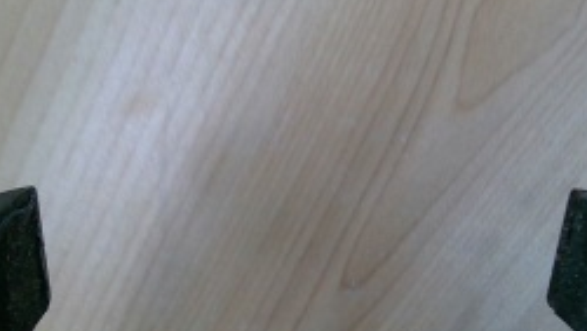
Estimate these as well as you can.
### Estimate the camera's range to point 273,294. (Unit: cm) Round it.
15 cm

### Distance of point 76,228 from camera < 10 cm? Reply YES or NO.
NO

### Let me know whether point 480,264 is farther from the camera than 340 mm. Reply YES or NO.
NO

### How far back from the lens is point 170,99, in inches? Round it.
6 in

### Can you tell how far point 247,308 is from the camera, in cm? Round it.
15 cm

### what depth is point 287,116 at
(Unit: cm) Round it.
14 cm

